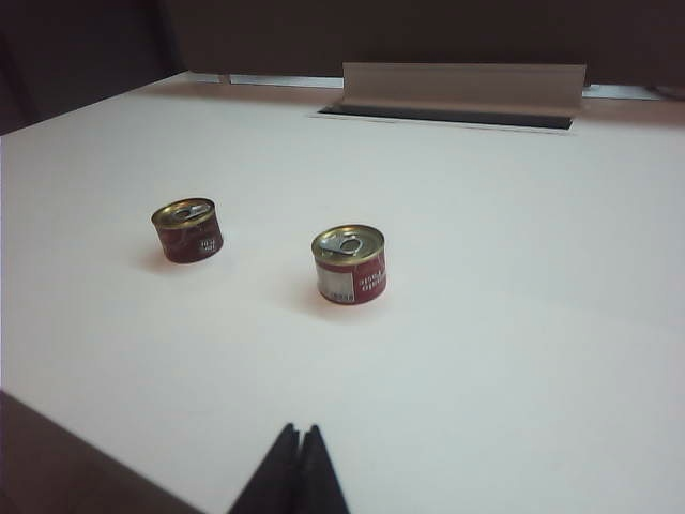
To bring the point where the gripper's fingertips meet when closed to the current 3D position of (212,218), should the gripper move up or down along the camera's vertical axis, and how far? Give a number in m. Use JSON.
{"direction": "up", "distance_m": 0.069}

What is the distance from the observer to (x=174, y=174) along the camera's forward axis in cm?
62.7

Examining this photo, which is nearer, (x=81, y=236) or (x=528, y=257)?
(x=528, y=257)

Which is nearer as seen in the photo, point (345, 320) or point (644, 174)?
point (345, 320)

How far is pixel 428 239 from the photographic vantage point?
0.425 m

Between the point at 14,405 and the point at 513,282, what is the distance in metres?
0.349

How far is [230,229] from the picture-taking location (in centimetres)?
47.9

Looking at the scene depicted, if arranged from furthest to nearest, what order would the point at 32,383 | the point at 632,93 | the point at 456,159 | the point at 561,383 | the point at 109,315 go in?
1. the point at 632,93
2. the point at 456,159
3. the point at 109,315
4. the point at 32,383
5. the point at 561,383

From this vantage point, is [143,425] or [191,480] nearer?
[191,480]

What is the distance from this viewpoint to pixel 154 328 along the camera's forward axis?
1.185ft

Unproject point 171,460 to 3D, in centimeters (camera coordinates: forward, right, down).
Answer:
(26.2, -9.5, 11.0)

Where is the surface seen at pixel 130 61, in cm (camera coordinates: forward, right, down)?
(117.3, -52.4, -46.5)

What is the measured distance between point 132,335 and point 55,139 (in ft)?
2.061

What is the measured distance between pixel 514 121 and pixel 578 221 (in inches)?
10.95

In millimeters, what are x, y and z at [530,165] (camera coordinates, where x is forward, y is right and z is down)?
(531, 198, -98)

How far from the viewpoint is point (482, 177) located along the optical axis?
1.708 ft

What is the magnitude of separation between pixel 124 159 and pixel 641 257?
0.650 metres

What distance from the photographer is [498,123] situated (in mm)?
654

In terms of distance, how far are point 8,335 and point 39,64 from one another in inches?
33.74

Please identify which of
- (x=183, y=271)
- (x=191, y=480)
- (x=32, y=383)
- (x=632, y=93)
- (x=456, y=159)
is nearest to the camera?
(x=191, y=480)

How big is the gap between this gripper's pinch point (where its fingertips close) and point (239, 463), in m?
0.182

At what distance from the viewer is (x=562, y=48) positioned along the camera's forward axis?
680 mm

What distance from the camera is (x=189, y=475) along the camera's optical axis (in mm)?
253

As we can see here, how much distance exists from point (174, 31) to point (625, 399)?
3.540 feet

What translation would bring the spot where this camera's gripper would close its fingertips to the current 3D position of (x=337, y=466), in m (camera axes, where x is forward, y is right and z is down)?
(0.152, 0.003, 0.070)

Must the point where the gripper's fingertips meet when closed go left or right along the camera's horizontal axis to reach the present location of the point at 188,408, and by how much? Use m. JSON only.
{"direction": "left", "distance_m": 0.086}

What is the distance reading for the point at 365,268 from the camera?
0.341 meters
